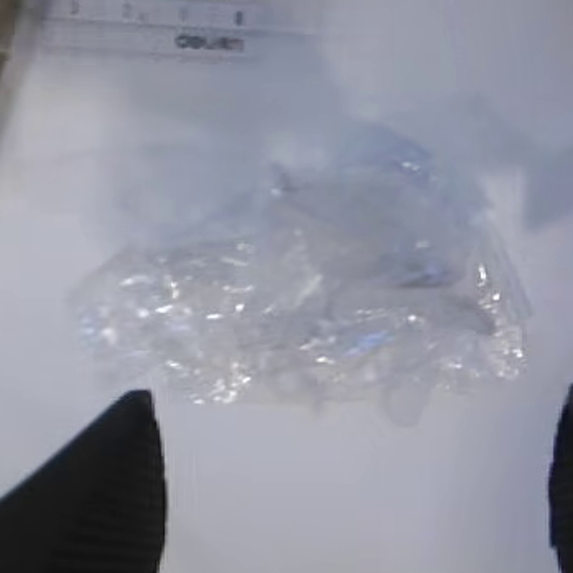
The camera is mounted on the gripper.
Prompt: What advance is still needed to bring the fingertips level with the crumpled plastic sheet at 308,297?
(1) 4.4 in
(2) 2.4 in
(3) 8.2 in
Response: 2

